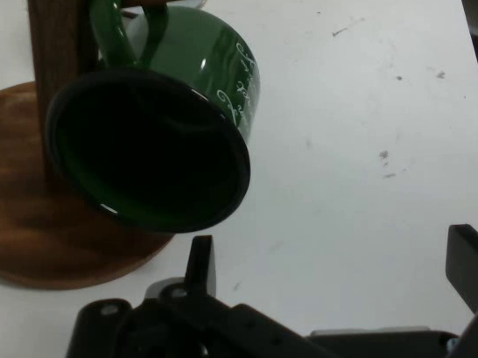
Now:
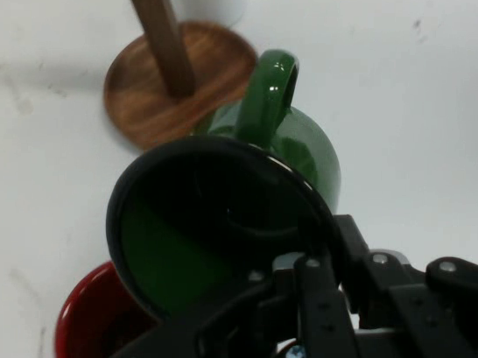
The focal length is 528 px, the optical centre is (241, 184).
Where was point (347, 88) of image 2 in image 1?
[294, 218]
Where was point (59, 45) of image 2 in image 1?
out of view
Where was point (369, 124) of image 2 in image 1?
[318, 275]
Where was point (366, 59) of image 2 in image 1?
[321, 186]
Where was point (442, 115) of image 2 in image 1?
[409, 282]
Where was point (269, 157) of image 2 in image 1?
moved
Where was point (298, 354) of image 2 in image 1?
on the gripper
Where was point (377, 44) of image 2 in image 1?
[336, 171]
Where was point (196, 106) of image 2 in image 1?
hidden
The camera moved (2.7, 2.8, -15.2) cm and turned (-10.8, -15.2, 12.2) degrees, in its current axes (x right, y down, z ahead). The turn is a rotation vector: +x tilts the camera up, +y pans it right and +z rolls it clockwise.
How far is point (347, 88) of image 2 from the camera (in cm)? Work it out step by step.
Match in image 1: (294, 218)
Lens distortion: small
Corrected for the turn = (294, 218) rotated by (10.8, 15.2, -12.2) degrees = (439, 88)
Shift in x = 439 - 347 = 92 px
Pixels from centre = 439 - 241 = 198 px
Depth = (focal length * move right - pixels from centre * move ahead) / shift = (528 * 2.7 - 198 * (-15.2)) / 92 = (1425.6 - (-3009.6)) / 92 = 4435.2 / 92 = 48.2 cm
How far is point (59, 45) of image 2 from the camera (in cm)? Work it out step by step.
Match in image 1: out of view, so can't triangulate
Estimated depth: about 53.5 cm
